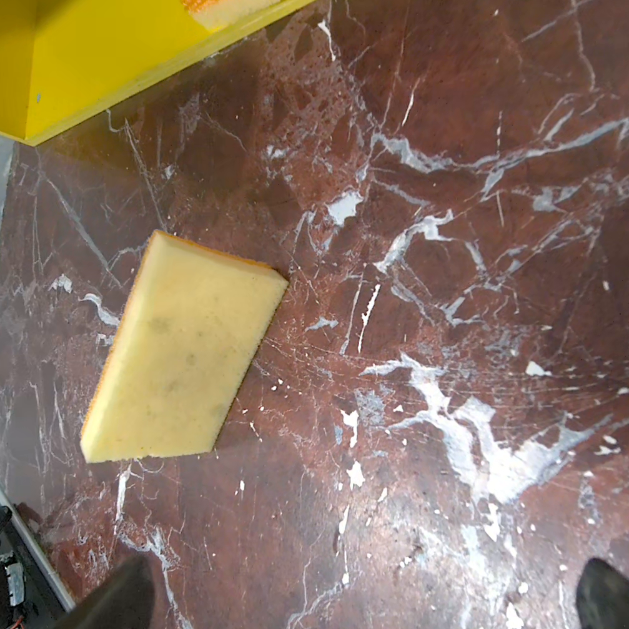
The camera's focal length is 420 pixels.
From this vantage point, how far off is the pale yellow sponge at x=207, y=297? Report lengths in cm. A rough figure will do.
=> ~21 cm
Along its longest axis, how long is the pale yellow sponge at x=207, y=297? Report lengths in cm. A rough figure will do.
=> ~12 cm
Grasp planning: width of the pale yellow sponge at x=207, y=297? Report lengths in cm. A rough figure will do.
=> ~7 cm
